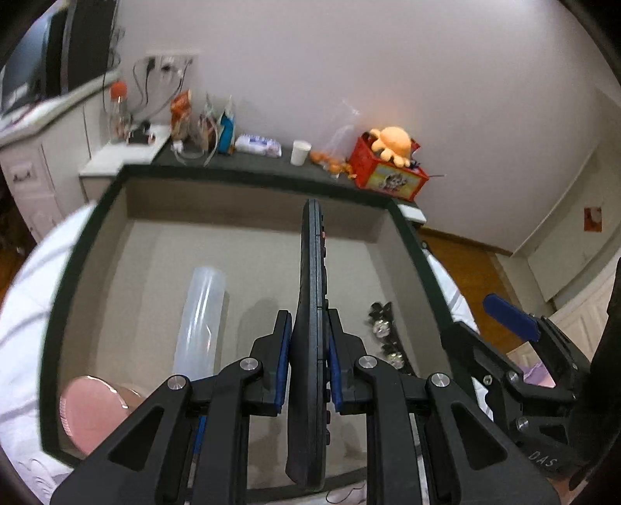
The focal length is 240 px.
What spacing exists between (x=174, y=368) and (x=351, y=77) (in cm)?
108.4

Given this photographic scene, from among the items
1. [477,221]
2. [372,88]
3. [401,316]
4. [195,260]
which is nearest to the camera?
[195,260]

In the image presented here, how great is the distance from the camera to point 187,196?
0.649 feet

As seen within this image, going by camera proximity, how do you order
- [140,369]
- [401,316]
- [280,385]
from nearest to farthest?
[280,385] < [140,369] < [401,316]

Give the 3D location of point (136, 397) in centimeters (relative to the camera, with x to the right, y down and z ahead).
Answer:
(-11.0, 9.2, 10.6)

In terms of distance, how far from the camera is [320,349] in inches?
3.28

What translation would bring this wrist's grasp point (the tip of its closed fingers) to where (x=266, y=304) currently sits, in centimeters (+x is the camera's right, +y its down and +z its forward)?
(-3.0, 0.4, 5.3)

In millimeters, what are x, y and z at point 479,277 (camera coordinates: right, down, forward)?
(1497, 189, 1655)

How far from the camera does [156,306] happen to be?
151 millimetres

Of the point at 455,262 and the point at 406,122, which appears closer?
the point at 406,122

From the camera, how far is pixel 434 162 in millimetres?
1157

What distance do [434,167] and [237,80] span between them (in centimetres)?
113.6

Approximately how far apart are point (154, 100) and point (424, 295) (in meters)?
1.141

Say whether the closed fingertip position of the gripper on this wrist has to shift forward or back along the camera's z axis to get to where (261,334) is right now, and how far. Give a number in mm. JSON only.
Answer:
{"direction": "forward", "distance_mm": 36}

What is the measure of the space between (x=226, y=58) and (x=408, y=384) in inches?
41.80

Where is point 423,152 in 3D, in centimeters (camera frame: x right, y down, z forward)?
(64.6, -56.3, 110.1)

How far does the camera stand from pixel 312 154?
991 mm

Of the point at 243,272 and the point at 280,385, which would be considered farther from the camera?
the point at 243,272

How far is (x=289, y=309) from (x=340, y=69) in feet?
3.264

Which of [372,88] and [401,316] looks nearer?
[401,316]

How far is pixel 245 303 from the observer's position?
179 millimetres

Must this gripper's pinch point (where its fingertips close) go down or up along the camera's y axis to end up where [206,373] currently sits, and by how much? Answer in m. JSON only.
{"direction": "down", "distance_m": 0.038}

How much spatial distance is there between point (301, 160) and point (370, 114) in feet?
1.312

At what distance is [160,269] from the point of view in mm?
171

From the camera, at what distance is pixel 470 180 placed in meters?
1.283

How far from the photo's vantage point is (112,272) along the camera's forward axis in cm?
15.1

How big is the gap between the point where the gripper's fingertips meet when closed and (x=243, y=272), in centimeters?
8.5
